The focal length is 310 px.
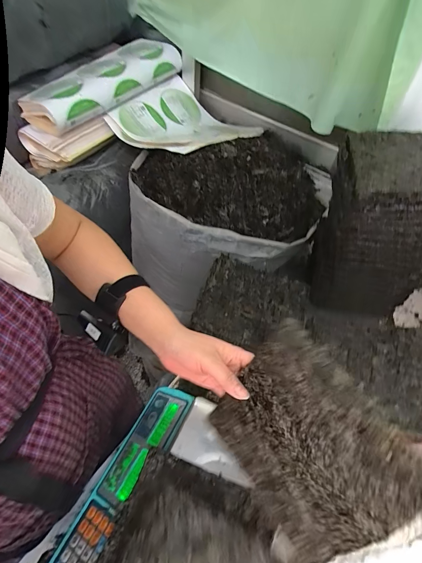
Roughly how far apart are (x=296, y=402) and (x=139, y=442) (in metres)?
0.329

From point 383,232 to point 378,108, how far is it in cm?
41.5

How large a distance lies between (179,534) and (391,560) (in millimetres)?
440

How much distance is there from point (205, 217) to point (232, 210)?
0.220 feet

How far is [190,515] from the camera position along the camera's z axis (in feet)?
1.176

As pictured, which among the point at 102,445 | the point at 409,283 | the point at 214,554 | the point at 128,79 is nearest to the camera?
the point at 214,554

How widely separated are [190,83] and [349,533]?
1.184 meters

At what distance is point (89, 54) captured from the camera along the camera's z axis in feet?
3.307

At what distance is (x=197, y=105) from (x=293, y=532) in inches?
44.51

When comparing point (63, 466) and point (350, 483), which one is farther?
point (63, 466)

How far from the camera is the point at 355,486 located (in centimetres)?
27.2

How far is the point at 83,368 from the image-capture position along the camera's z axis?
469 mm

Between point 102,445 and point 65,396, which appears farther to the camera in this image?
point 102,445

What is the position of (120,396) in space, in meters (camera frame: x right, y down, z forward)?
(-0.175, 0.222, 0.607)

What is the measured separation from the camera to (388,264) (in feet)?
2.087

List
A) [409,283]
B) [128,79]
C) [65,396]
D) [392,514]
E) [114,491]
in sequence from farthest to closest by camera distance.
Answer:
[128,79] > [409,283] > [114,491] > [65,396] > [392,514]

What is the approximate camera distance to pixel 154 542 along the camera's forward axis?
336 millimetres

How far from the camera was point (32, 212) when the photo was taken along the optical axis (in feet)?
1.017

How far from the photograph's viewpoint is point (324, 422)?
288 mm

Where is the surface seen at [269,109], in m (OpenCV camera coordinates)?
(0.179, -0.528, 0.964)

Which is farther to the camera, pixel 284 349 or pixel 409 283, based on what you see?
pixel 409 283

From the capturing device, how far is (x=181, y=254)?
78.1 cm

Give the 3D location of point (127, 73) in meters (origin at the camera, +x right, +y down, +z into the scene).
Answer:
(-0.248, -0.616, 0.928)
